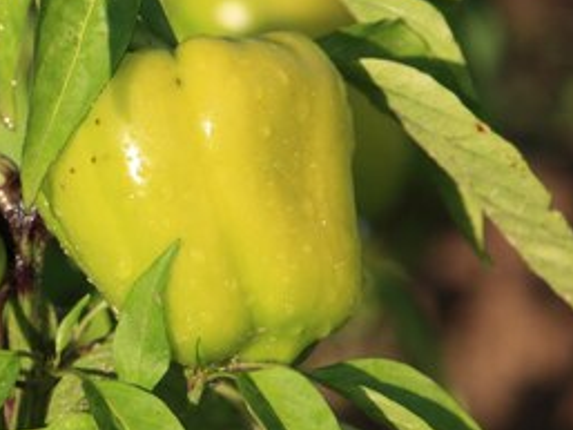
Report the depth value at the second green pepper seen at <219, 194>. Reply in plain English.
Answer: I'd say 667 millimetres.
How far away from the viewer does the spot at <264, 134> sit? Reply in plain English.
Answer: Looks like 667 millimetres.
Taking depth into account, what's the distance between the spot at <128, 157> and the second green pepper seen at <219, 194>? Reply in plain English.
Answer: It comes to 24 millimetres.
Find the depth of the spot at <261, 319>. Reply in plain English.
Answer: About 673 millimetres from the camera.
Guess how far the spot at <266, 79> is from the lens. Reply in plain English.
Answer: Estimated at 669 millimetres.
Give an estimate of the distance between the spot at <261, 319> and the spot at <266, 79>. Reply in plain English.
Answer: It comes to 56 millimetres.
